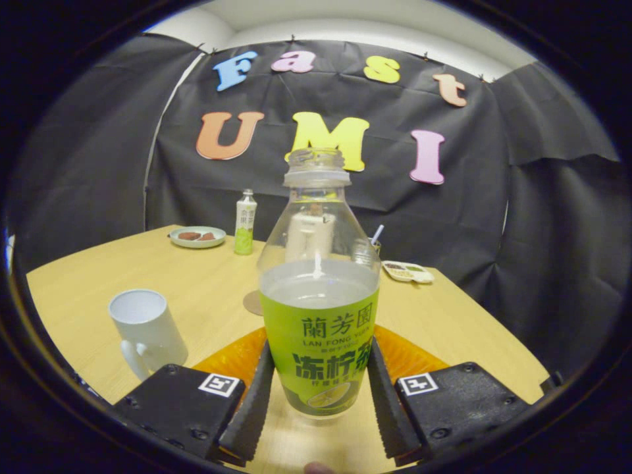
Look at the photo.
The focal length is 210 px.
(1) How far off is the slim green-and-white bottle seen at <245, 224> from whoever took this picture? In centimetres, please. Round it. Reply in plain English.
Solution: Along the camera's viewing axis, the slim green-and-white bottle seen at <245, 224> is 62 centimetres out.
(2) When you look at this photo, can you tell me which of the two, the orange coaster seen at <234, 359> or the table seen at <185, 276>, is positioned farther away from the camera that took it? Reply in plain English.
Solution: Measured from the camera, the farther of the orange coaster seen at <234, 359> and the table seen at <185, 276> is the table.
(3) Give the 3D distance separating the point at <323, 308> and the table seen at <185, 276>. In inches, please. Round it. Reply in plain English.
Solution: The Euclidean distance from the point at <323, 308> to the table seen at <185, 276> measures 18 inches.
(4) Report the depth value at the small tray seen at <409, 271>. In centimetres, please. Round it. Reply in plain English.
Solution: The small tray seen at <409, 271> is at a depth of 58 centimetres.
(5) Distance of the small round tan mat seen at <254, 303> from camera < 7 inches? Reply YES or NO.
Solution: NO
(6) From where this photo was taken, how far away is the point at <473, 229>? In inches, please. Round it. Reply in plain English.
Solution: Looking through the camera, the point at <473, 229> is about 28 inches away.
